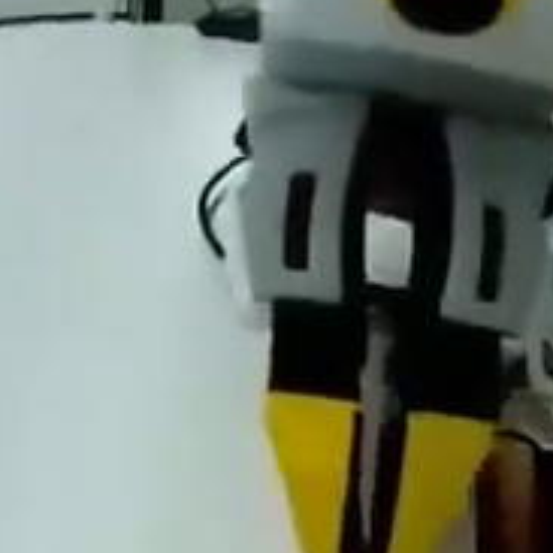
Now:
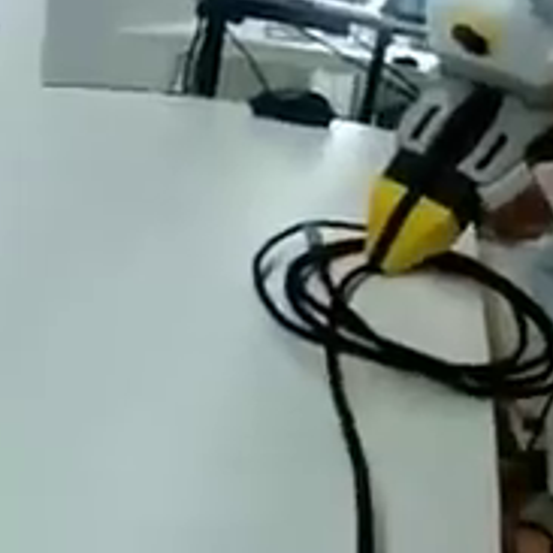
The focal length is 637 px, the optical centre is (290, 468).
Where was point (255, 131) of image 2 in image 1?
[204, 54]
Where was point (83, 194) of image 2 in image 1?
[32, 148]
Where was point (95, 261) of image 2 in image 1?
[49, 221]
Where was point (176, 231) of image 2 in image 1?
[130, 176]
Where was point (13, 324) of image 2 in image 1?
out of view
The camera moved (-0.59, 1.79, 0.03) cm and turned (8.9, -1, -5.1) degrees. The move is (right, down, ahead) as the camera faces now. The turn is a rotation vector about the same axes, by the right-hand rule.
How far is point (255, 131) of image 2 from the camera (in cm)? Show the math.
In image 1: (204, 54)
Lens distortion: too large to triangulate
Depth ≈ 57.5 cm
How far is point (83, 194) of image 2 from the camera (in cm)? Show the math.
In image 1: (32, 148)
Lens distortion: too large to triangulate
Depth ≈ 37.4 cm
